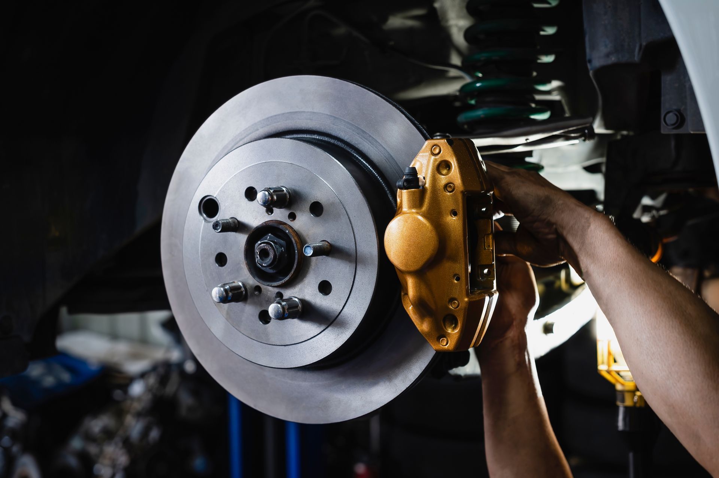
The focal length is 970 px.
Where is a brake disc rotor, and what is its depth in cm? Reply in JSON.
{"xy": [319, 208], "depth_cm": 87.2}
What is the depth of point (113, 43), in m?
1.22
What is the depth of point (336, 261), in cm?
86.1
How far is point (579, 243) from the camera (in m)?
0.86
